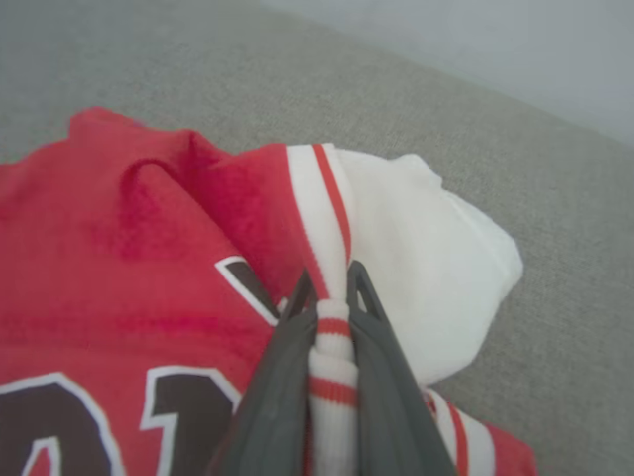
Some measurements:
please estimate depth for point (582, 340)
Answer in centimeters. 10.6
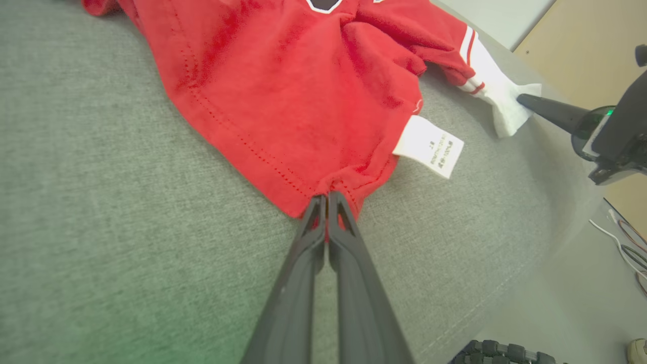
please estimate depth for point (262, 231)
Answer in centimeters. 10.1
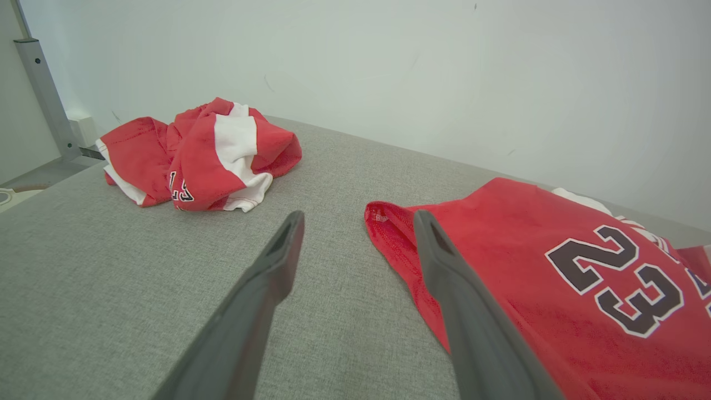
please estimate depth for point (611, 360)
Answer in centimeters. 18.9
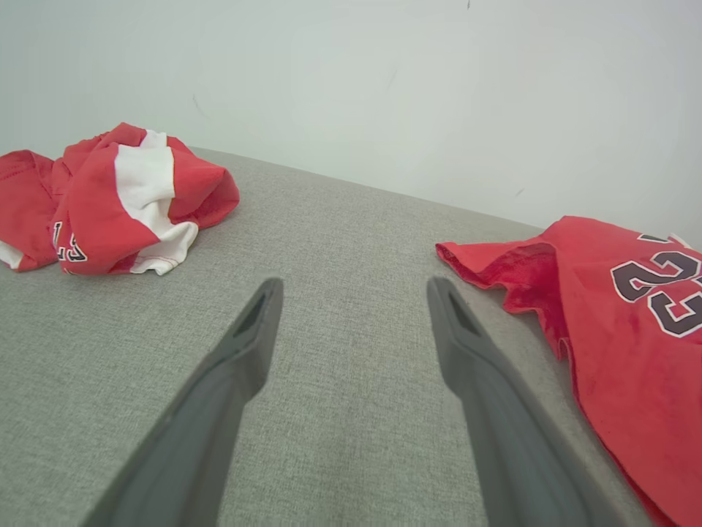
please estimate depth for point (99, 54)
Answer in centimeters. 58.8
